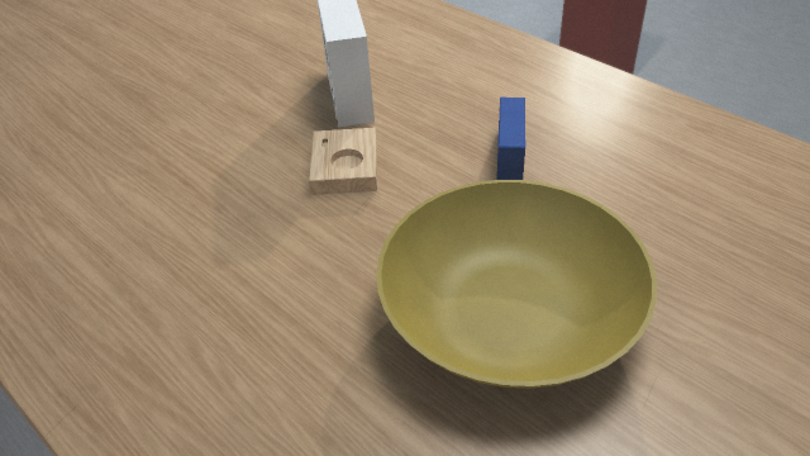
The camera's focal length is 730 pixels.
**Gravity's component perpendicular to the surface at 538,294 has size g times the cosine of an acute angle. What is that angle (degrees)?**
0°.

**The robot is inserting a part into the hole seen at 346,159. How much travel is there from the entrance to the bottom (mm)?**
7 mm.

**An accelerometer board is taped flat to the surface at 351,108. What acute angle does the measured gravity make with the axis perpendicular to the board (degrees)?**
90°.

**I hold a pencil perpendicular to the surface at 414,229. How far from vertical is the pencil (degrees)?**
58°.

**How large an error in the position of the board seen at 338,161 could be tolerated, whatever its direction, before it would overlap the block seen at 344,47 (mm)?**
23 mm.

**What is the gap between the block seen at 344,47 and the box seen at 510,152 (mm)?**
106 mm.

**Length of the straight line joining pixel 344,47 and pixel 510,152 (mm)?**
156 mm.

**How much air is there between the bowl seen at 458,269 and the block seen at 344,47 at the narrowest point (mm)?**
149 mm.

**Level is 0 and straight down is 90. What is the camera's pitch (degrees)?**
44°.

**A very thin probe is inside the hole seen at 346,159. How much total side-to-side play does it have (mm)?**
26 mm.

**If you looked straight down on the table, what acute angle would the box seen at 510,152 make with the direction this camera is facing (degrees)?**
9°.

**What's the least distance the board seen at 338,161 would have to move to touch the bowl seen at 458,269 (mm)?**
73 mm.

